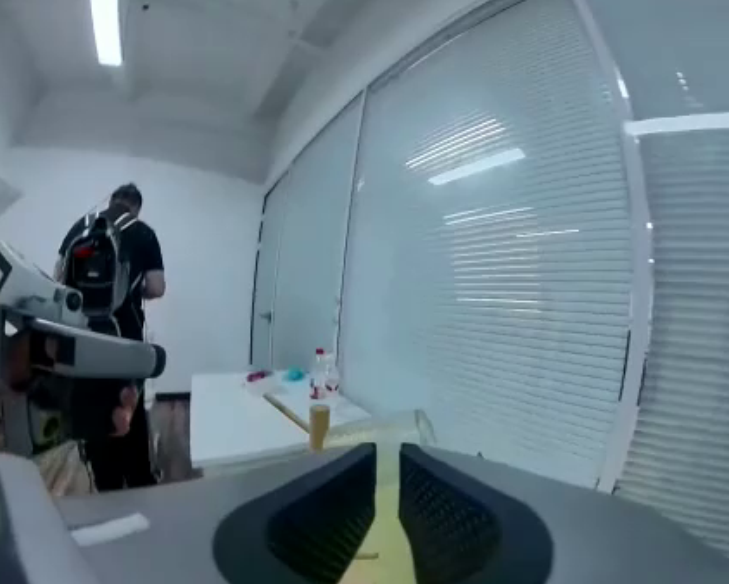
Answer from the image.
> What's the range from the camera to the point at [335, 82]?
162 cm.
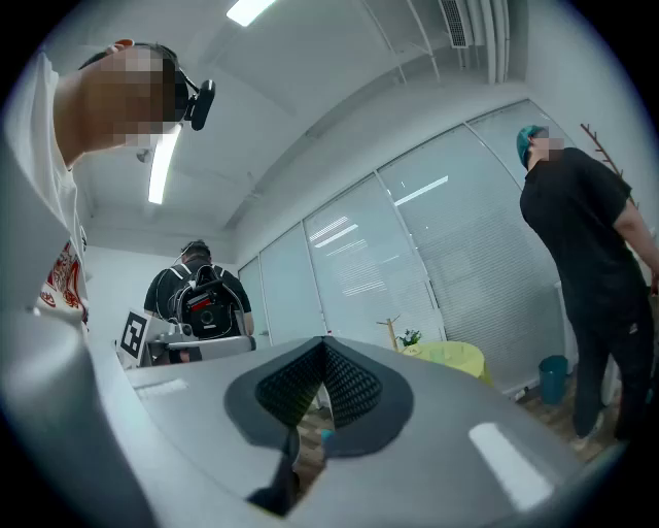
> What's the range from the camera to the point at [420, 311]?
111 cm.
